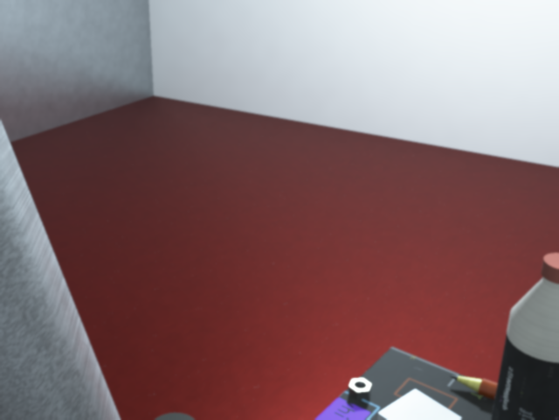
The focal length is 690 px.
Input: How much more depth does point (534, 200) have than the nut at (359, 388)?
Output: 2.23m
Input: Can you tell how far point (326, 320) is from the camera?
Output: 2.02m
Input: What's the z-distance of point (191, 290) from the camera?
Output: 2.16m
